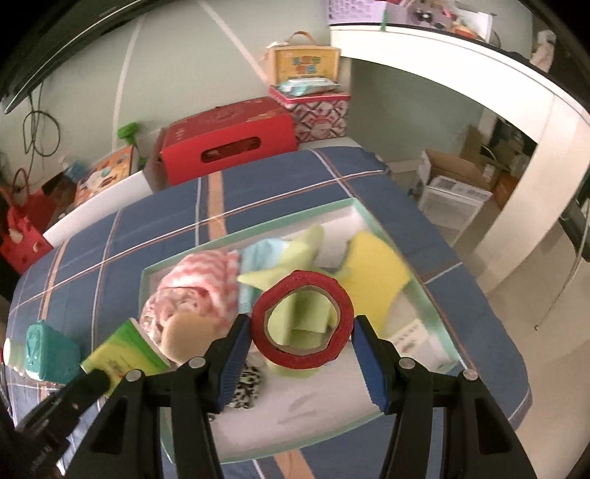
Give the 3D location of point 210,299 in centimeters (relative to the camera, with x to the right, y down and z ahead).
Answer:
(-8.5, 3.8, 20.5)

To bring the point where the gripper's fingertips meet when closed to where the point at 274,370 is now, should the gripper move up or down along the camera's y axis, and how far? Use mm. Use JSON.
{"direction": "down", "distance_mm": 69}

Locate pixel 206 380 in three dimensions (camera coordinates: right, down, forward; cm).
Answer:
(-3.5, 4.6, 7.2)

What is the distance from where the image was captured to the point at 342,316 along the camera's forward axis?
0.380 feet

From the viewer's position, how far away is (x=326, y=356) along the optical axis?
0.111 m

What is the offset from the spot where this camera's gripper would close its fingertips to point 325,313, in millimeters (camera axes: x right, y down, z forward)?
(21, 7, 52)

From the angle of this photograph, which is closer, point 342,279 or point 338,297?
point 338,297

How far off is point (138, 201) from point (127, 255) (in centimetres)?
15.8

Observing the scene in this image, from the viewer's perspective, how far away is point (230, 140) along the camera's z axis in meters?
0.468

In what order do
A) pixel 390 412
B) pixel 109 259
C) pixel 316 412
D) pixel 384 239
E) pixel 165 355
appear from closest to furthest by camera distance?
pixel 390 412 < pixel 165 355 < pixel 316 412 < pixel 384 239 < pixel 109 259

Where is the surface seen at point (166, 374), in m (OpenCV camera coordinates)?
(-0.053, 0.046, 0.072)

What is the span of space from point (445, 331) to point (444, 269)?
0.346 ft

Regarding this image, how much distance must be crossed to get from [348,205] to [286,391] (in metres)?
0.233

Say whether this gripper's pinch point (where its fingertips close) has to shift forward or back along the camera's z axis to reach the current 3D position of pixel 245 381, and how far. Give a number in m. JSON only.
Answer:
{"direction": "forward", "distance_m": 0.045}

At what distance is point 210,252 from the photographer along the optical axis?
0.240 m

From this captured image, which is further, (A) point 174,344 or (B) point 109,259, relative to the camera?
(B) point 109,259

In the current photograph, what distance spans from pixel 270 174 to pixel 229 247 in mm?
183

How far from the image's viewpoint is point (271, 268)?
0.660ft

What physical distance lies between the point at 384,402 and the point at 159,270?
280mm

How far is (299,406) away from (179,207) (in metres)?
0.354

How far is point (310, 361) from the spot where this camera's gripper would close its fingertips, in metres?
0.025

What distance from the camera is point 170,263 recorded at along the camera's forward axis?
0.821 ft

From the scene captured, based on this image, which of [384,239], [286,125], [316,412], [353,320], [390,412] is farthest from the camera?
[286,125]

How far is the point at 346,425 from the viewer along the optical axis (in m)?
0.168

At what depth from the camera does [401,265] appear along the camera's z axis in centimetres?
21.8

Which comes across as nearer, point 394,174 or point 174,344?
point 174,344

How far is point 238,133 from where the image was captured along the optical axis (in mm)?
464
